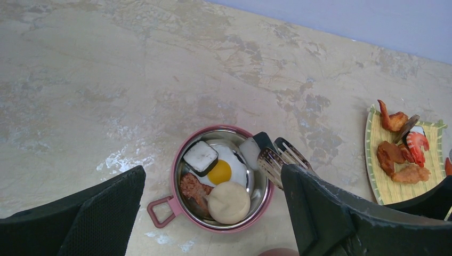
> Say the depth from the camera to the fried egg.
356 mm
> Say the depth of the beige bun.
304 mm
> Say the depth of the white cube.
335 mm
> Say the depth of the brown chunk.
332 mm
